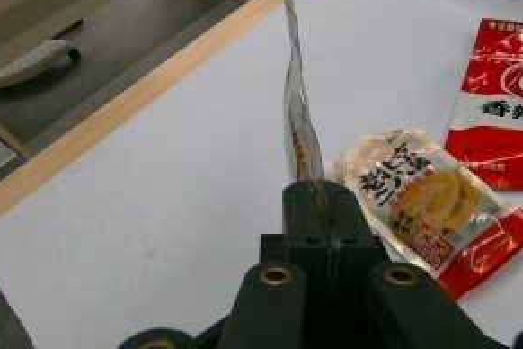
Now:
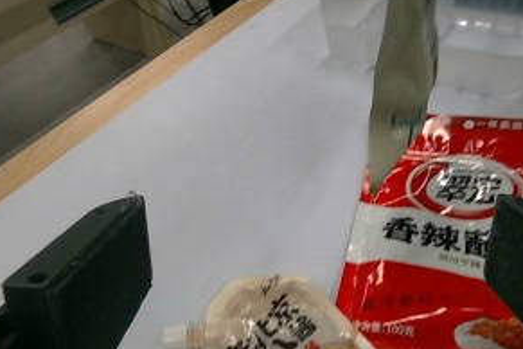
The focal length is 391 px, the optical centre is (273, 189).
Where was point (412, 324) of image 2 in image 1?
[503, 162]
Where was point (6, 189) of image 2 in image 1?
[167, 83]
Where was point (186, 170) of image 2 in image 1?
[314, 67]
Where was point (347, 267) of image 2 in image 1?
[451, 132]
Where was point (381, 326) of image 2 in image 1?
[479, 164]
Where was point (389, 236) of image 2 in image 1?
[485, 112]
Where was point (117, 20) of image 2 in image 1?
out of view
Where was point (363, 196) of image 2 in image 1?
[464, 87]
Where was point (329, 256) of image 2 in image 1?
[436, 126]
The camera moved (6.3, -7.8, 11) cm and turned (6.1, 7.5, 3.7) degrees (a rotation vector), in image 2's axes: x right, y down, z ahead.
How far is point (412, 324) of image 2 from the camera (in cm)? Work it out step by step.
Same point in image 1: (503, 162)
Lens distortion: small
Without the rotation = (503, 162) rotated by (-6.1, -7.5, -3.7) degrees = (437, 192)
Disparity in y = 192 - 324 = -132 px
Pixels from centre = 192 - 189 = 3 px
Depth = (focal length * move down - pixels from centre * move ahead) / disparity = (391 * (-7.8) - 3 * 11) / (-132) = (-3049.8 - 33) / (-132) = -3082.8 / (-132) = 23.4 cm
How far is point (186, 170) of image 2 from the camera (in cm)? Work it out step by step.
Same point in image 1: (314, 67)
Lens distortion: small
Without the rotation = (314, 67) rotated by (-6.1, -7.5, -3.7) degrees = (256, 111)
Disparity in x = 256 - 186 = 70 px
Pixels from centre = 256 - 273 = -17 px
Depth = (focal length * move right - pixels from centre * move ahead) / disparity = (391 * 6.3 - (-17) * 11) / 70 = (2463.3 - (-187)) / 70 = 2650.3 / 70 = 37.9 cm
